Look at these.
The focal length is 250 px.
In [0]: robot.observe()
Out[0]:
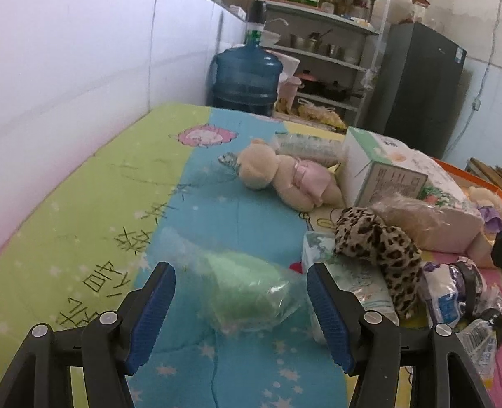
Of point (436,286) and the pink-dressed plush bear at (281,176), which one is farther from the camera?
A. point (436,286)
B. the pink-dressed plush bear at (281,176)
B

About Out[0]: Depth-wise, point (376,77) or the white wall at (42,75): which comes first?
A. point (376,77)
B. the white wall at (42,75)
B

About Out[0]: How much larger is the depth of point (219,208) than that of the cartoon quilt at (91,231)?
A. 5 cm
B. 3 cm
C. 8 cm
A

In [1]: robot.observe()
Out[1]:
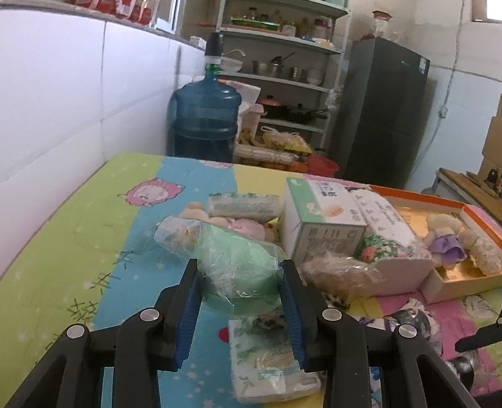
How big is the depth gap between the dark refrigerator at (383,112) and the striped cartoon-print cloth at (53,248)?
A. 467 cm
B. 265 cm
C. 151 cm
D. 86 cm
C

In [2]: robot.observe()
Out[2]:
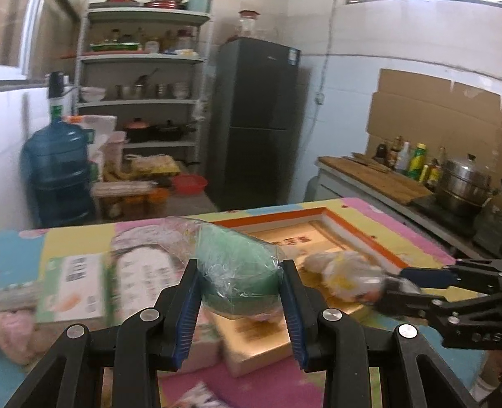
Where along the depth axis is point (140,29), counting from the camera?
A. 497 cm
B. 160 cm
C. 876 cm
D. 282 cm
B

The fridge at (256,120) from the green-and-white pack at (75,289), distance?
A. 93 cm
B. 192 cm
B

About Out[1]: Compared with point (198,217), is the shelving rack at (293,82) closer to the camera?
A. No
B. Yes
A

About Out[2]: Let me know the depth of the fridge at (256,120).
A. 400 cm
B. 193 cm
B

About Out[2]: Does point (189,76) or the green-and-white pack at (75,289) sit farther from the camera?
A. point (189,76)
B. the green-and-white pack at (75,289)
A

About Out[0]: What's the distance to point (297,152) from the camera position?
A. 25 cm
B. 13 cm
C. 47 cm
A

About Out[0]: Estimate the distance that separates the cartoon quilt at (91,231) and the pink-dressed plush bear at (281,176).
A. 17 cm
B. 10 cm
A

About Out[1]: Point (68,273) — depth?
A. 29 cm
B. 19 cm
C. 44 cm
B

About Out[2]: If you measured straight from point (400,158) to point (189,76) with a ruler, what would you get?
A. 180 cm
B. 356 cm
A

